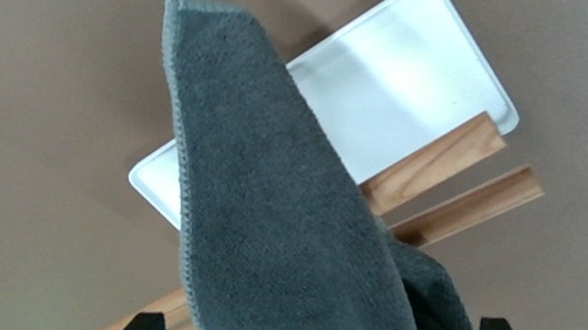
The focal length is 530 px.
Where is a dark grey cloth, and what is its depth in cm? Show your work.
Pixel: (304, 290)
Endpoints: (187, 296), (348, 175)
Span in pixels = sqrt((348 - 187)**2 + (296 - 175)**2) = 201 px
Actual span ~ 7.2 cm
Distance = focal length * actual span / span in pixels = 530 * 7.2 / 201 = 19.0 cm
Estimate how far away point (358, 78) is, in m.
0.312
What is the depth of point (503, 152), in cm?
33.5
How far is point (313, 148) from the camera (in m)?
0.202
